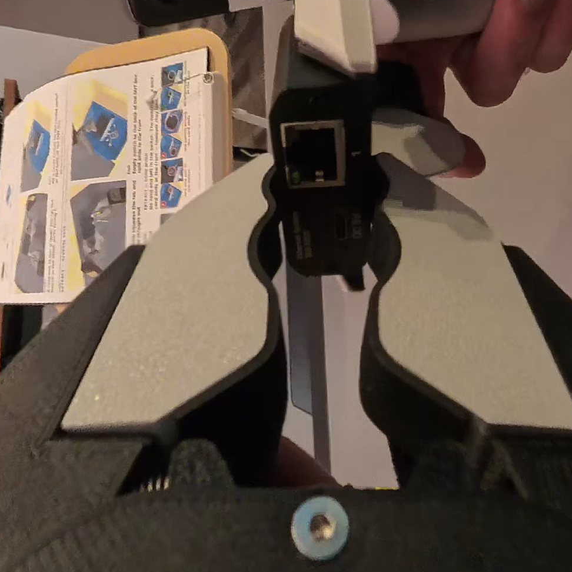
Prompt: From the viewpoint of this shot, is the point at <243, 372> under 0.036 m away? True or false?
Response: false

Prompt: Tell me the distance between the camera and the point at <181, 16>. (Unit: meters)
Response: 0.206

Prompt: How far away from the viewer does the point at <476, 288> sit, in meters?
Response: 0.082

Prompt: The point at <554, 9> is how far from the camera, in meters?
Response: 0.149

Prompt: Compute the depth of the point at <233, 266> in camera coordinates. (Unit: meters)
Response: 0.090

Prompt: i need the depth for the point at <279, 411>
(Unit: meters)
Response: 0.084

